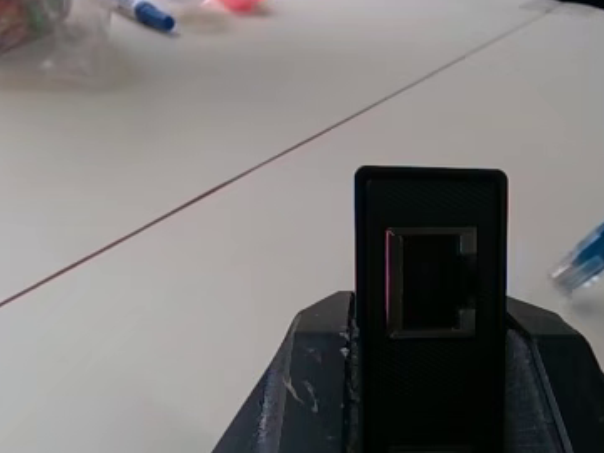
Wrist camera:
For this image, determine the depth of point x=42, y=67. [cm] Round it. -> 39
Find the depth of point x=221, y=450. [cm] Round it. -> 7
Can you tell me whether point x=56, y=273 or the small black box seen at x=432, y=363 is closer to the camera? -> small black box seen at x=432, y=363
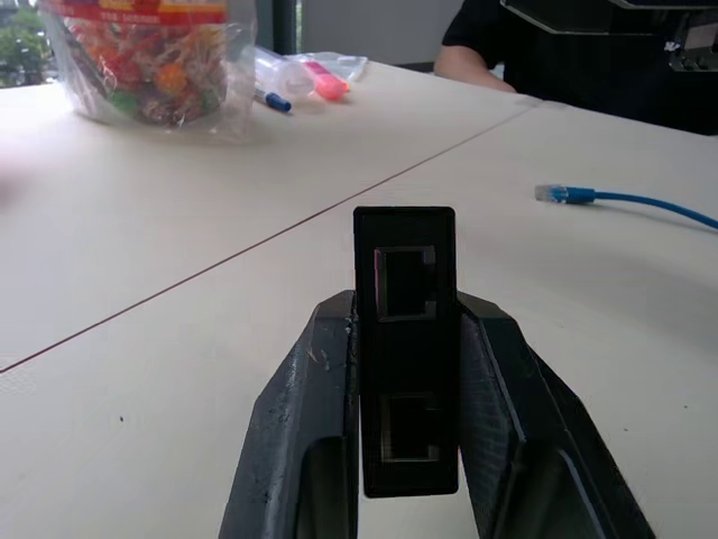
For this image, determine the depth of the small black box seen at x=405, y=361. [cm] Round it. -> 8
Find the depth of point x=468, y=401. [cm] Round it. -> 8
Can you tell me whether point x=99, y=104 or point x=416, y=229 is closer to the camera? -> point x=416, y=229
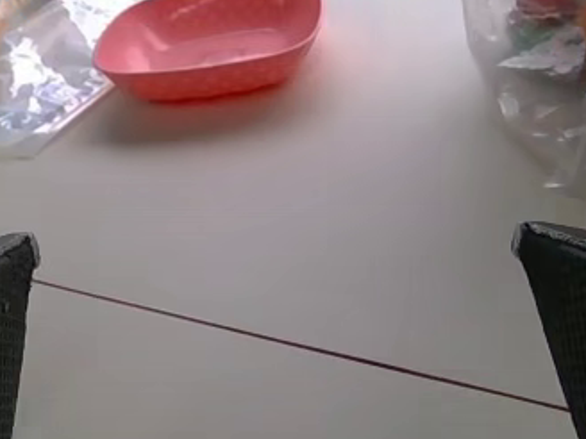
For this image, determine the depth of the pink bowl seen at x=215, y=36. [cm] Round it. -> 52
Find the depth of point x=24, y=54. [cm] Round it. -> 49
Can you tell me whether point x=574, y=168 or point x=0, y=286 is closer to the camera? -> point x=0, y=286
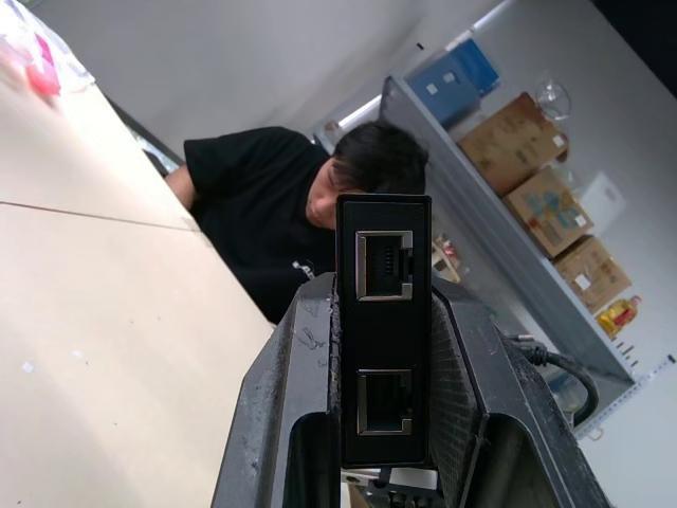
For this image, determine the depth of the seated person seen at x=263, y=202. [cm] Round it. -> 88
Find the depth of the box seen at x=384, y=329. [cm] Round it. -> 8
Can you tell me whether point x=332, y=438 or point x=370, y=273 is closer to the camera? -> point x=332, y=438
